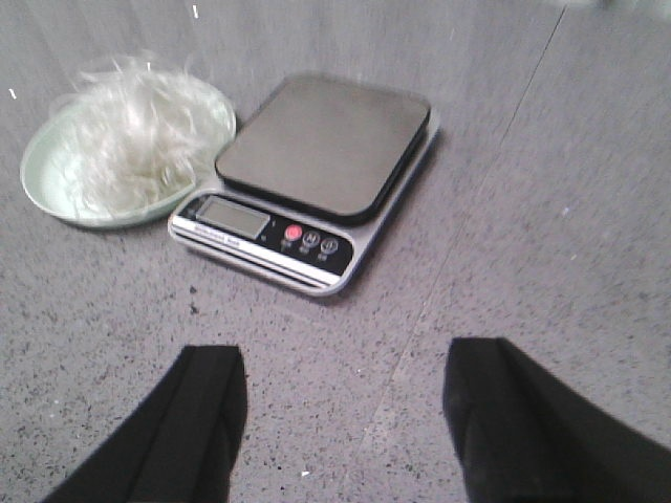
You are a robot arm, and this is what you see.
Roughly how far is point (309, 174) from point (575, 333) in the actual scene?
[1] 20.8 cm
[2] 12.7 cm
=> [1] 20.8 cm
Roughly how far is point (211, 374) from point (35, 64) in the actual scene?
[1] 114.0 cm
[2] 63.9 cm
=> [2] 63.9 cm
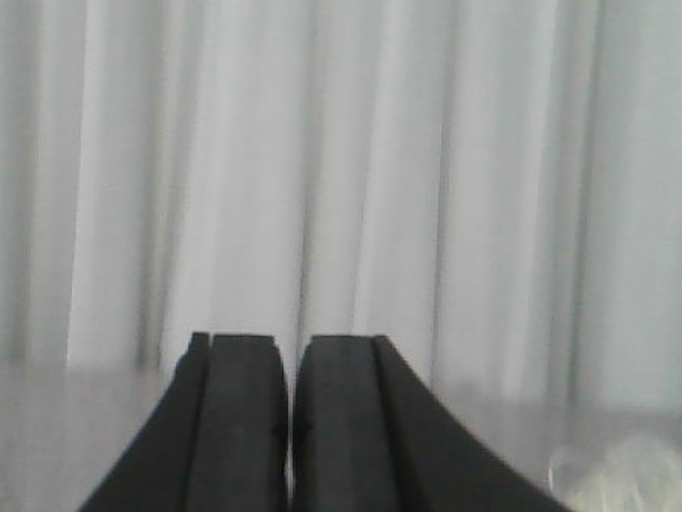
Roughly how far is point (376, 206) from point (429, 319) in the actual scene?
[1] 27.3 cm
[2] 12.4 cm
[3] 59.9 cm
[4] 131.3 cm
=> [2] 12.4 cm
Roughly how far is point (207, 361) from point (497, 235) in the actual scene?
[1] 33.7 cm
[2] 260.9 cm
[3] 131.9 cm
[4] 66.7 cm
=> [4] 66.7 cm
